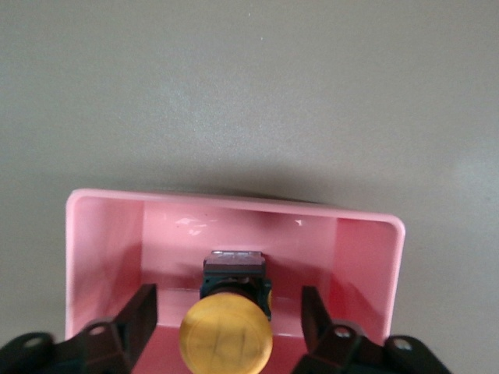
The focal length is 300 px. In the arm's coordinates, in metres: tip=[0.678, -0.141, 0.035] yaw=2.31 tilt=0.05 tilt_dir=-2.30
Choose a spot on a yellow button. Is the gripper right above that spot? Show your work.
Yellow button: pixel (226, 336)
Going straight down, the gripper lands at: (231, 297)
Gap right in the image ≈ 0.001 m
Gap up in the image ≈ 0.003 m
Image right, in the arm's axes = (cos(yaw), sin(yaw)) = (cos(2.31), sin(2.31)) = (-0.674, 0.739)
Image up, in the arm's axes = (-sin(yaw), cos(yaw)) = (-0.739, -0.674)
Move = gap right * image right + gap up * image up = 0.001 * (-0.674, 0.739) + 0.003 * (-0.739, -0.674) = (-0.003, -0.001) m
Goal = tip + move = (0.678, -0.141) + (-0.003, -0.001) = (0.675, -0.142) m
Length of the move = sqrt((-0.003)^2 + (-0.001)^2) = 0.003 m
Lined up (within 0.02 m)? 0.003 < 0.02, so yes
